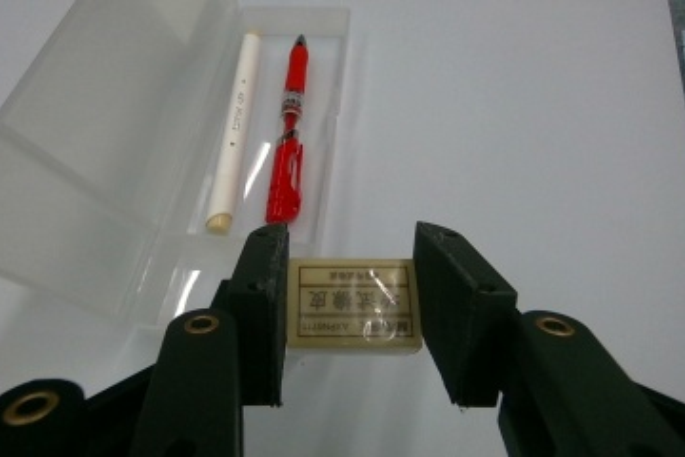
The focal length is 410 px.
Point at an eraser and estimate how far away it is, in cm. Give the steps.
Pixel: (352, 307)
Edges: (354, 259), (354, 349)
Size in the image = 349 - 259 = 90 px
True size ≈ 2.2 cm
Depth = focal length × true size / size in the image = 410 × 2.2 / 90 = 10.0 cm
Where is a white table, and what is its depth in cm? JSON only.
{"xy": [529, 143], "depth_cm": 21.9}
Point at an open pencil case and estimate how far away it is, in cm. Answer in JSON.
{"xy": [141, 181], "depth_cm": 19.9}
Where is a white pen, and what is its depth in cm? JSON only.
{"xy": [233, 122], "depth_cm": 22.6}
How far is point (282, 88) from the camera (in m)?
0.253
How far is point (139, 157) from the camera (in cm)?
19.8
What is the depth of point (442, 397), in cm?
16.1
